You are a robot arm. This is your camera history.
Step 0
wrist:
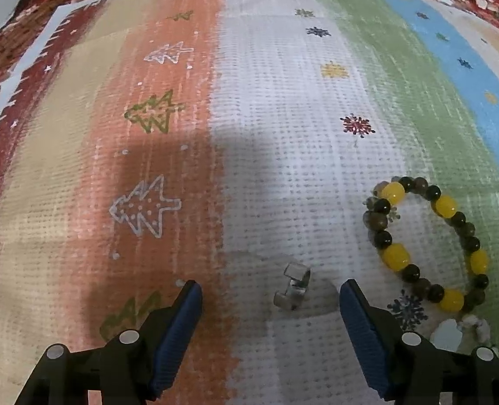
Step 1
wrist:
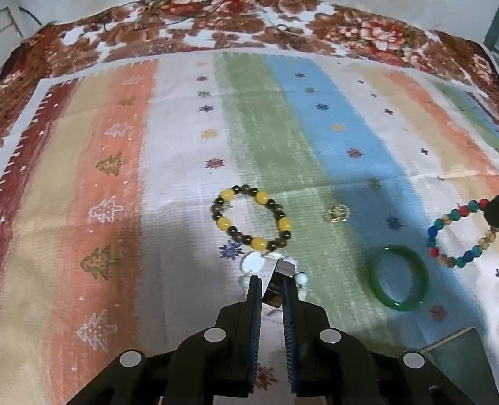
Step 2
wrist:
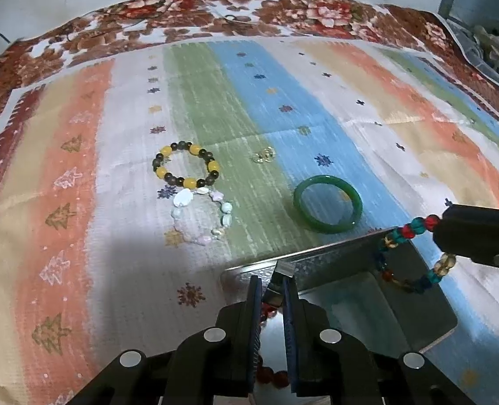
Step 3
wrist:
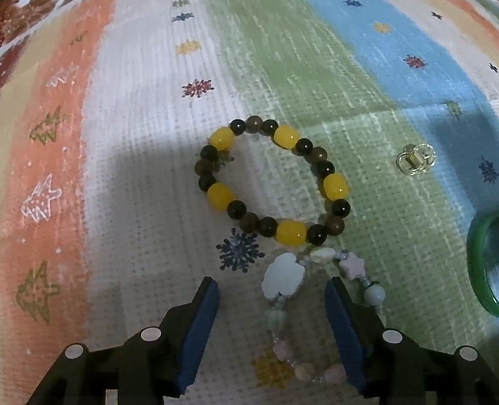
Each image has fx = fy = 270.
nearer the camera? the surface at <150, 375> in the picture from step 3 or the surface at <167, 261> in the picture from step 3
surface at <150, 375> in the picture from step 3
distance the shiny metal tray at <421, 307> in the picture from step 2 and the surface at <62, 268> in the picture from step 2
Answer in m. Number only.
0.316
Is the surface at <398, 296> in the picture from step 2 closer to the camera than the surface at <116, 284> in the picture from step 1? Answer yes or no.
yes
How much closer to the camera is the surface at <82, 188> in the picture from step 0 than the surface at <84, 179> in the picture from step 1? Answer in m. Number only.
0.149
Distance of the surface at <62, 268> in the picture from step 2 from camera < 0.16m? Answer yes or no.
no
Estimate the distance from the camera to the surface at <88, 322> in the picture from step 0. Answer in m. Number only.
0.111
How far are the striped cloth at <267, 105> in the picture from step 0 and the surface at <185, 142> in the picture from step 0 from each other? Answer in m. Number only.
0.057
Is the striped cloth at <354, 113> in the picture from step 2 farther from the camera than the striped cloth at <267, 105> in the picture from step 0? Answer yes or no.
yes
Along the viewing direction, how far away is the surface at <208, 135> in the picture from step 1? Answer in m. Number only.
0.355
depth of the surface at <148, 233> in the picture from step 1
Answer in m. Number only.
0.257
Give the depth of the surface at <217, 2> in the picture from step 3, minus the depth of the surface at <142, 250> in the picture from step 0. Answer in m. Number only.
0.108
